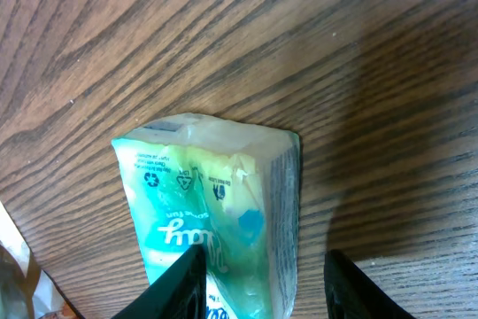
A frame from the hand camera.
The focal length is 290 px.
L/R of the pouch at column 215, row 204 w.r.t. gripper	left
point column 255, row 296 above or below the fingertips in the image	below
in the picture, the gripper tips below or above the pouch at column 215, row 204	below
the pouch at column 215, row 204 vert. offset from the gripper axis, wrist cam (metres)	up by 0.03
